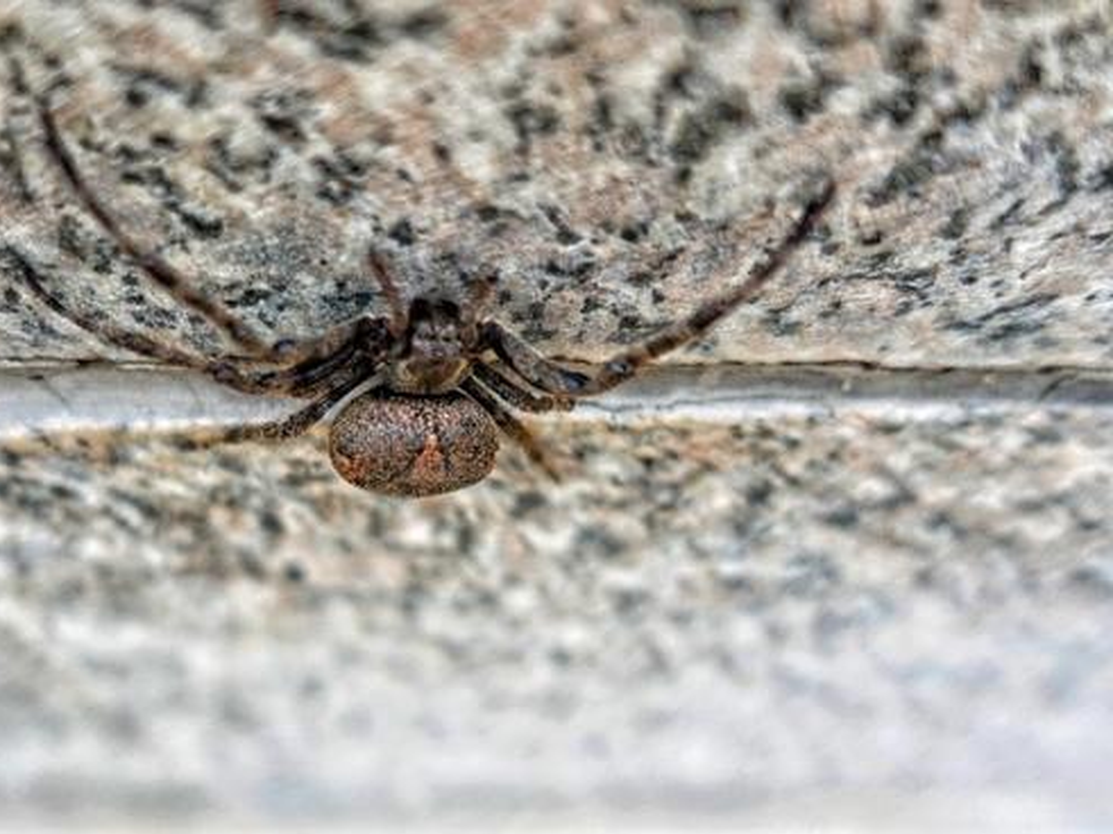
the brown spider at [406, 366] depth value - 111 mm
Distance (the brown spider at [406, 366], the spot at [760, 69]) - 26 mm
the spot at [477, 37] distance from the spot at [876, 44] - 18 mm
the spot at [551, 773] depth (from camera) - 165 mm
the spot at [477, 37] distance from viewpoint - 94 mm
